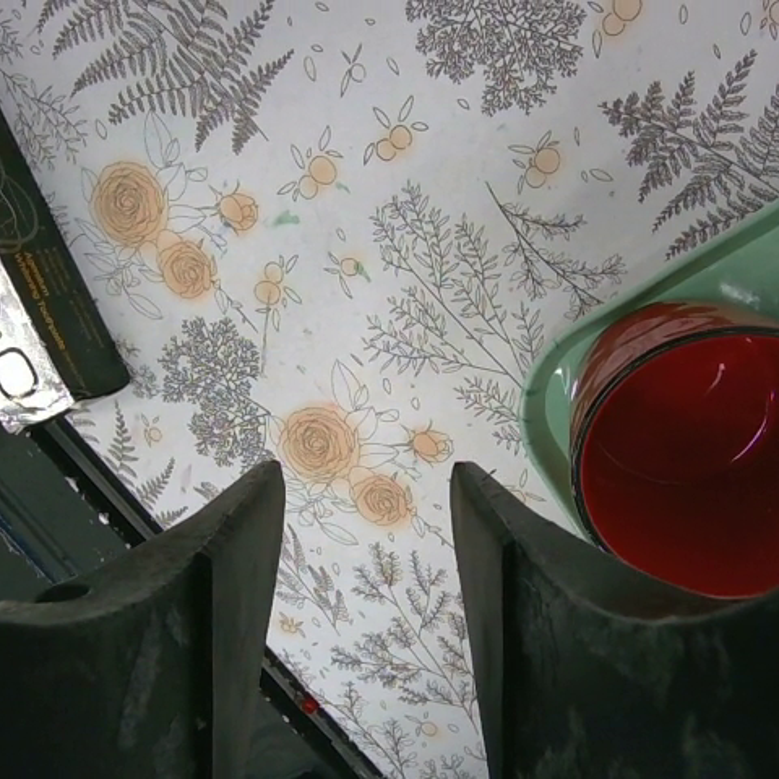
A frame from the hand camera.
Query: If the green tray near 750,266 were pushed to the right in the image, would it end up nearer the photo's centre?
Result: no
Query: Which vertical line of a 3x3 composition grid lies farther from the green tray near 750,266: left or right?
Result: left
